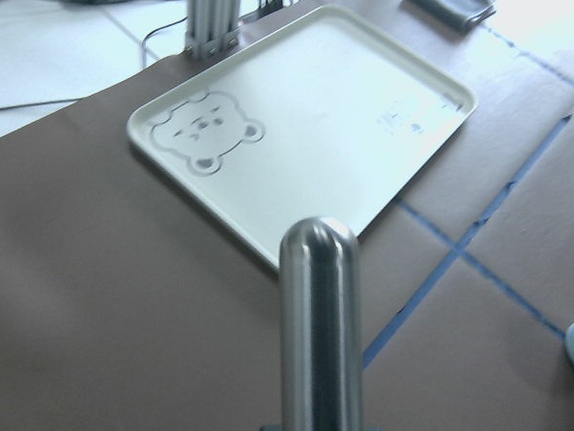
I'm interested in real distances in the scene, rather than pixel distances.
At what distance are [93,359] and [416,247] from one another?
1.043ft

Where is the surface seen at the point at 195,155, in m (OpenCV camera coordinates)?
(-0.097, -0.064, 0.476)

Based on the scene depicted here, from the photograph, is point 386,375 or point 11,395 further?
point 386,375

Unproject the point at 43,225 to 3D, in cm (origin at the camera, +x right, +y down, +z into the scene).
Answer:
(-22.9, 1.0, 42.3)

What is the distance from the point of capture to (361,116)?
21.43 inches

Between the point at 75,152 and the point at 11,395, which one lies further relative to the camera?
the point at 75,152

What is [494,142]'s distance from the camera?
557 millimetres

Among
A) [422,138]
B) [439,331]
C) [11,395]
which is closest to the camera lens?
[11,395]

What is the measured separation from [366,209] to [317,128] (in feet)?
0.388

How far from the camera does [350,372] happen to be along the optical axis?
106 mm

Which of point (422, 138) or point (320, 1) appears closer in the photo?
point (422, 138)

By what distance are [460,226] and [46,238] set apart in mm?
416

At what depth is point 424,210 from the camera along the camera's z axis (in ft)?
1.603

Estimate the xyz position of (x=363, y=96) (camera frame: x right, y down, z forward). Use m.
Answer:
(0.097, -0.150, 0.564)

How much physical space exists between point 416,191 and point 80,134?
37.8cm

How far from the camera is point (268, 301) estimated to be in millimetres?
425

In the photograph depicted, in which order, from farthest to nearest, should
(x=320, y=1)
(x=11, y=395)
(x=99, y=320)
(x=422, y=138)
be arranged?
(x=320, y=1), (x=422, y=138), (x=99, y=320), (x=11, y=395)

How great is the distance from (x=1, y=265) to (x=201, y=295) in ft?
0.590

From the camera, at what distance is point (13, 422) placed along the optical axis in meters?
0.328

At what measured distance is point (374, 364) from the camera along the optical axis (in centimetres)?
39.7

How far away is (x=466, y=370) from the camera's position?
0.407 m

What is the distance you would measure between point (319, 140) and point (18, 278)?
33.0 centimetres

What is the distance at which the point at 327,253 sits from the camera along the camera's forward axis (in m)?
0.109
